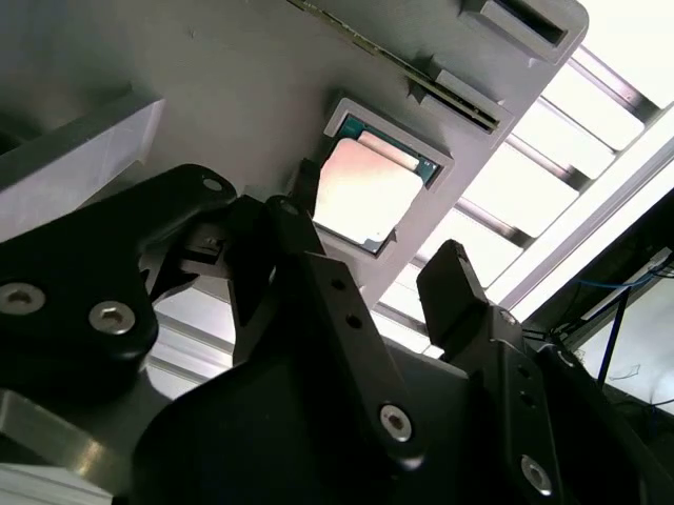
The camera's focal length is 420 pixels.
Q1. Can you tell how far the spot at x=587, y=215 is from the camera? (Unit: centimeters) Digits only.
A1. 21.5

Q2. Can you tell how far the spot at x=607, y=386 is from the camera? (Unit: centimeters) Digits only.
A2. 135.0

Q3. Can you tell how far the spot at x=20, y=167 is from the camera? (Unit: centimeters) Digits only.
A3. 11.0

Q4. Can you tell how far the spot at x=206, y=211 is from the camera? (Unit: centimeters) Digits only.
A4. 10.5

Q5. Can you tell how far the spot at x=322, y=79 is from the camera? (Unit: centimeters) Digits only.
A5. 17.6

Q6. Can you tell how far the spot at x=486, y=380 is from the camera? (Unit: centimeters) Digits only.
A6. 9.0

